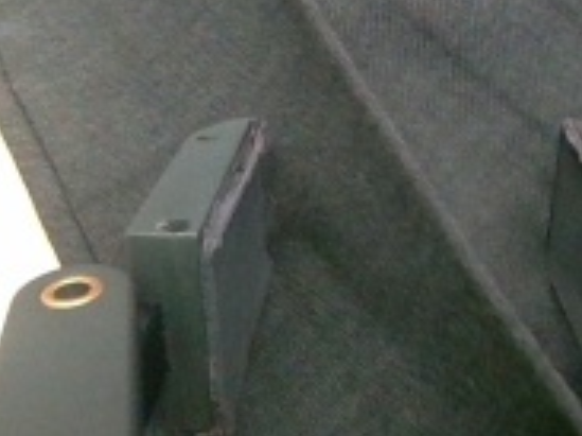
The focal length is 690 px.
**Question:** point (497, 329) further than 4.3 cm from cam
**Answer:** Yep

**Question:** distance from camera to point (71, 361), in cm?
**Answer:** Around 6.8 cm

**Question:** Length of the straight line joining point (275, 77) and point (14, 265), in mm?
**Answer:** Around 66 mm

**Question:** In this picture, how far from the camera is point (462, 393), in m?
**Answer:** Around 0.105 m

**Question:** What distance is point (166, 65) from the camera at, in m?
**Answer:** Around 0.165 m

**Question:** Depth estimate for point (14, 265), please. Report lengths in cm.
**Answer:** Around 13.5 cm

